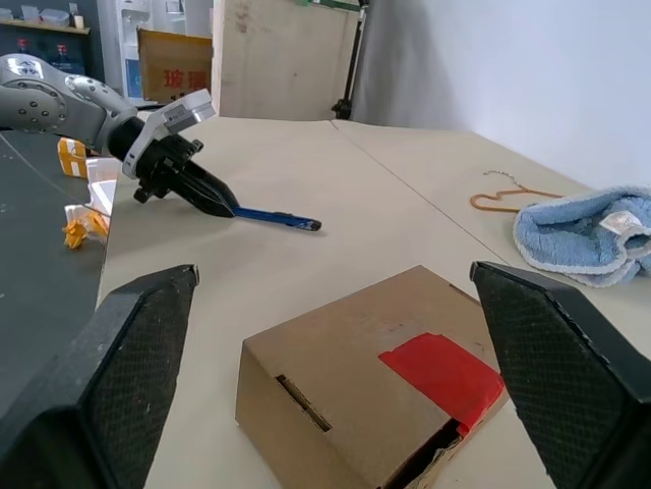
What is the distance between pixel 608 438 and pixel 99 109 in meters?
0.44

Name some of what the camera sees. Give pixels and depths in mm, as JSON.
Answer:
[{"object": "box", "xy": [337, 386], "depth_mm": 175}]

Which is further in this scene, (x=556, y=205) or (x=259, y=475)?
(x=556, y=205)

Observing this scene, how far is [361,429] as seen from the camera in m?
0.16

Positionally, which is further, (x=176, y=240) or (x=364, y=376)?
(x=176, y=240)

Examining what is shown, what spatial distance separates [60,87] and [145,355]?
38.6cm

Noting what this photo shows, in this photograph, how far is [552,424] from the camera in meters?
0.07

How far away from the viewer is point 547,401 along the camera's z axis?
72 mm

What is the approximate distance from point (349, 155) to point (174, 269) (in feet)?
1.98

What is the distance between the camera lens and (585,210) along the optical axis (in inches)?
17.84

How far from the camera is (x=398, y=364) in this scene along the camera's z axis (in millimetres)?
191

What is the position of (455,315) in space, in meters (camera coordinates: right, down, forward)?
(0.079, 0.040, 0.231)

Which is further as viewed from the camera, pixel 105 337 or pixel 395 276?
pixel 395 276

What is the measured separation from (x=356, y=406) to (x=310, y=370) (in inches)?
1.07

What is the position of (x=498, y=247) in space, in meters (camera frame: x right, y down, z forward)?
(0.204, 0.002, 0.451)

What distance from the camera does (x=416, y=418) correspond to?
0.535 ft

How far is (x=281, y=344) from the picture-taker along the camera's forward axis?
195 mm

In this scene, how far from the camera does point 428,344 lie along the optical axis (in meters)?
0.20
